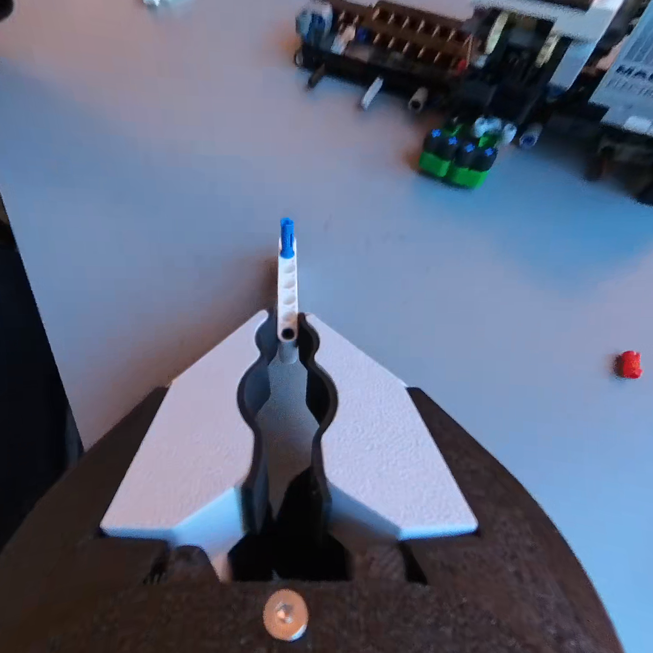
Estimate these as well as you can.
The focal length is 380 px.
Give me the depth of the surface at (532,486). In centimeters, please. approx. 13.9 centimeters
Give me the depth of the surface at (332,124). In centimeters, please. approx. 21.0 centimeters
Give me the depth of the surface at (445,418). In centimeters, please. approx. 8.8 centimeters
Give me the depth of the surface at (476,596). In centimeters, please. approx. 5.4 centimeters
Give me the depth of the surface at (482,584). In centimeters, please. approx. 5.6 centimeters
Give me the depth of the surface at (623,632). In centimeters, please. approx. 12.1 centimeters
